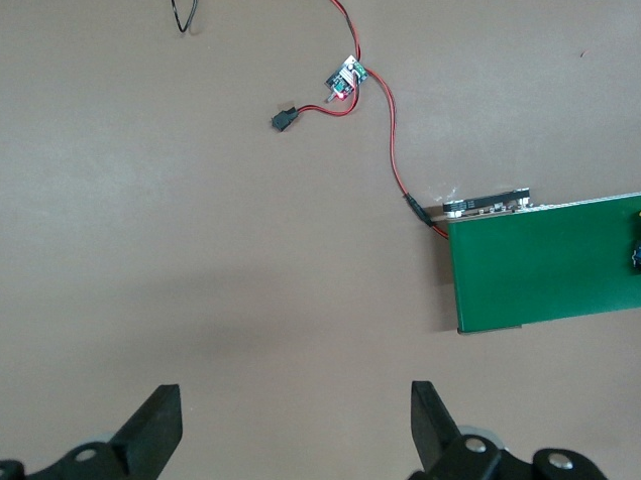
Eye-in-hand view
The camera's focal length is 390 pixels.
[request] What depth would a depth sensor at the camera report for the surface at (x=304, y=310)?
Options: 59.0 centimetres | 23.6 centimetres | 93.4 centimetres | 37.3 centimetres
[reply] 59.0 centimetres
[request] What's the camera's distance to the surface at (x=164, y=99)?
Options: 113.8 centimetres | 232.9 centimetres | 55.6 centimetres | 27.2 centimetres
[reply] 55.6 centimetres
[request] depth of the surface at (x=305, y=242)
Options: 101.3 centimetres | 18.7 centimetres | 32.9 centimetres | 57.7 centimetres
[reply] 57.7 centimetres
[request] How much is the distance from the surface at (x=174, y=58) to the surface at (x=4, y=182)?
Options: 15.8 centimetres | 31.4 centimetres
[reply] 31.4 centimetres
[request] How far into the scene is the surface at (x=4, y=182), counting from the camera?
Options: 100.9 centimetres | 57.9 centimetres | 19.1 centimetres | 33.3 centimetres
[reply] 57.9 centimetres
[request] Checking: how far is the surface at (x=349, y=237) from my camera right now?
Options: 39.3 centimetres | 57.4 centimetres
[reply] 57.4 centimetres
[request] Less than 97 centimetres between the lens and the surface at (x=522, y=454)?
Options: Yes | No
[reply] Yes
